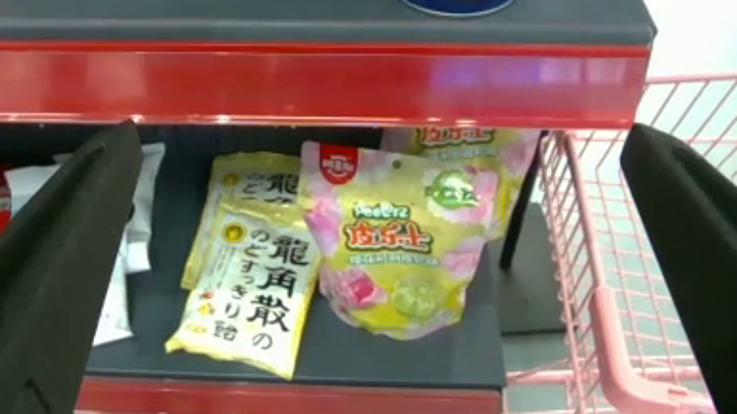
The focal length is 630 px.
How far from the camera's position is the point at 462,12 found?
0.952 ft

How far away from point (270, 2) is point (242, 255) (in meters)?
0.404

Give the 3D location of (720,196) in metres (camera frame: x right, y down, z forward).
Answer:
(0.058, -0.002, 0.109)

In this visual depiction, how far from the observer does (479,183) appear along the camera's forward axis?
1.725ft

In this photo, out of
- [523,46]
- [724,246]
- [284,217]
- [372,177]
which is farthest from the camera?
[284,217]

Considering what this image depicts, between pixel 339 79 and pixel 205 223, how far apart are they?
0.442 meters

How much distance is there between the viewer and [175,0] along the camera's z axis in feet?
0.987

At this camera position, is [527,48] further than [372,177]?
No

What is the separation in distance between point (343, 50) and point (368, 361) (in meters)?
0.405

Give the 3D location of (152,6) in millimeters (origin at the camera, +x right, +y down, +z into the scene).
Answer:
(-107, -98, 297)

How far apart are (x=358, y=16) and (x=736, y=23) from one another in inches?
82.21

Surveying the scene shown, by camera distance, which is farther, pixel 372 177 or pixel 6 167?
pixel 6 167

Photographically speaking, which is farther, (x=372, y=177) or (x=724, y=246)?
(x=372, y=177)

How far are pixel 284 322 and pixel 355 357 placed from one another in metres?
0.077

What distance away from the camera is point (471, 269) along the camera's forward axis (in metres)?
0.588

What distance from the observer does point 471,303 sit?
2.222 ft

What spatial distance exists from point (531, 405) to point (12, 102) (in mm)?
1001

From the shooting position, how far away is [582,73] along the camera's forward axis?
29.6cm

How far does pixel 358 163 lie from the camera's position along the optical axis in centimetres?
54.3

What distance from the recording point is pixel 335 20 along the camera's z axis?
0.946 ft

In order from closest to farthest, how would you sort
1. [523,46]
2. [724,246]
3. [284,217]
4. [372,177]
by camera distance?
[724,246] → [523,46] → [372,177] → [284,217]

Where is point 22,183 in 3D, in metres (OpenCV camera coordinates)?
(-0.387, -0.026, 0.676)

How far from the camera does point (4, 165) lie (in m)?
0.748
